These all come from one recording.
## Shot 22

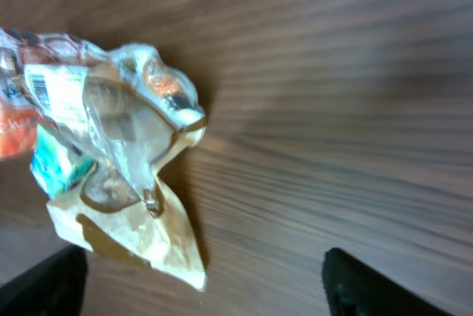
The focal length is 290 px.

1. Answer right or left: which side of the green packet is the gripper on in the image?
right
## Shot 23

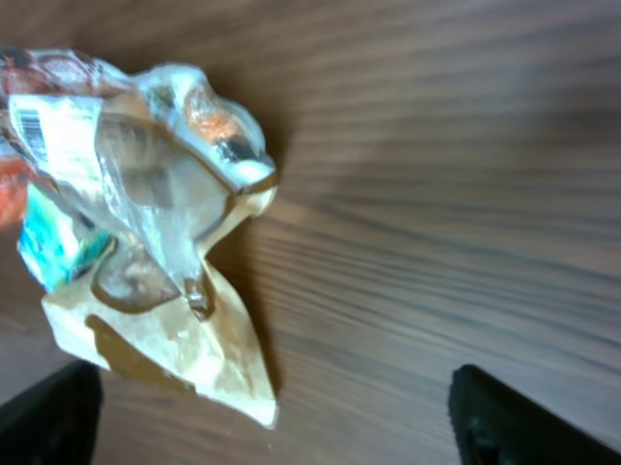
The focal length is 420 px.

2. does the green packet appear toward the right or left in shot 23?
left
